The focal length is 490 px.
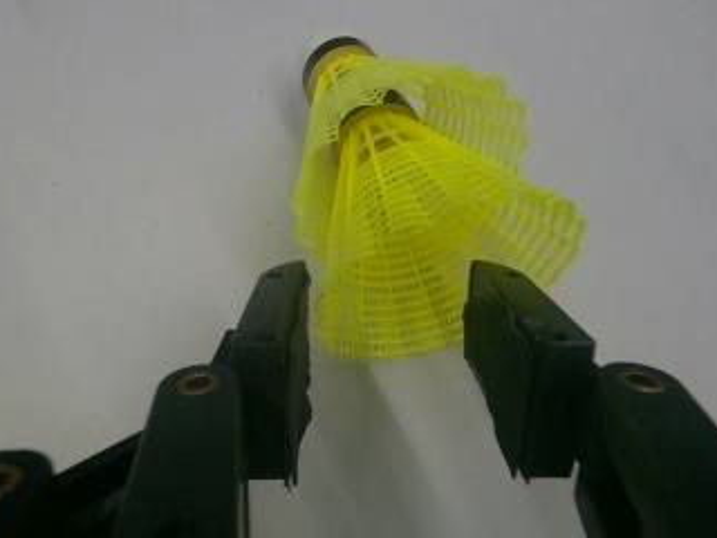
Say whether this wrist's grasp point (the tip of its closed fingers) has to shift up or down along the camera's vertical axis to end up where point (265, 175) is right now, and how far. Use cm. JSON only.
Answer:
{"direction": "up", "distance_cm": 3.7}

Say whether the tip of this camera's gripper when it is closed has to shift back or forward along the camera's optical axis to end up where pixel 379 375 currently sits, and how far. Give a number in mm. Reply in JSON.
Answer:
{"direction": "forward", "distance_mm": 24}

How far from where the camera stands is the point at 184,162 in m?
0.156

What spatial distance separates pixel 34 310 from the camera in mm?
128

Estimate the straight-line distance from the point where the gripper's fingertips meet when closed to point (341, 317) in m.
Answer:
0.028

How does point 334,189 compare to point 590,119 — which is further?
point 590,119

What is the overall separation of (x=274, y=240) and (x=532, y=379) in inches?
3.74

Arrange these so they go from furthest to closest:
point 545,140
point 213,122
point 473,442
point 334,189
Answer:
1. point 545,140
2. point 213,122
3. point 473,442
4. point 334,189

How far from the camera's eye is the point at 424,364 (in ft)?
0.459

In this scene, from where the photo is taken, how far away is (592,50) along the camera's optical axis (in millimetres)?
213

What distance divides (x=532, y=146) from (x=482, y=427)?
0.347 feet

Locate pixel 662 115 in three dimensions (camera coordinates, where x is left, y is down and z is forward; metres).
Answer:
(-0.125, -0.063, 0.203)

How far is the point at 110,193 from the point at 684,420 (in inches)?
5.92

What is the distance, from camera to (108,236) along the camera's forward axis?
14.1 cm

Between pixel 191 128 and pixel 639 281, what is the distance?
15.9cm

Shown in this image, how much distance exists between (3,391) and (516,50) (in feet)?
0.707

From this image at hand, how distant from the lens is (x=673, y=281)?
167mm

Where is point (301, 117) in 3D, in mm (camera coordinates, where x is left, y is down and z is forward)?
(20, -53, 171)

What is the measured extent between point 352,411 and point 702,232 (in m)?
0.145

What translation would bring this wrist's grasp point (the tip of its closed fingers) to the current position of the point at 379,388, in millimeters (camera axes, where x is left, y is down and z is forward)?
(0, 27, 22)

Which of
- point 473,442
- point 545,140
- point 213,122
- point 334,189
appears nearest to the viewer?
point 334,189

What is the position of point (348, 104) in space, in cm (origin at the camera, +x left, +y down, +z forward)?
(0.3, -4.0, 11.9)

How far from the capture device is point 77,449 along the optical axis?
11.6 centimetres

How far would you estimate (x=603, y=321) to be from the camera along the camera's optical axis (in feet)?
0.511

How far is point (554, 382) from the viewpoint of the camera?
7.2 cm

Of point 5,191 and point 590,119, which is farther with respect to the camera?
point 590,119

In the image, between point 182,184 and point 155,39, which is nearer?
point 182,184
